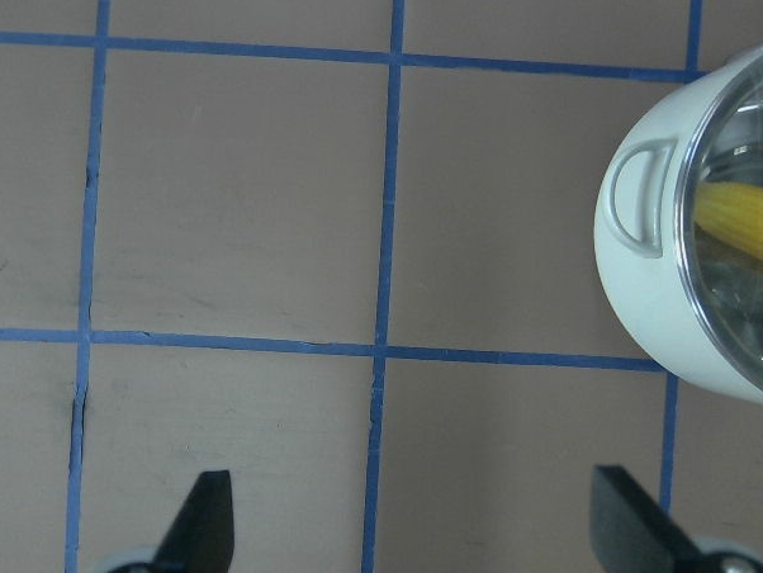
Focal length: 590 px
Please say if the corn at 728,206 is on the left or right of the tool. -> right
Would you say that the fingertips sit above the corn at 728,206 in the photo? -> no
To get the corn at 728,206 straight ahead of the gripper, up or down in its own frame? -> up
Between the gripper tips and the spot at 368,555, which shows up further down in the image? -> the spot at 368,555
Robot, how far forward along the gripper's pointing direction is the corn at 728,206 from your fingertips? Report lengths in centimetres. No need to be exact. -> 25cm
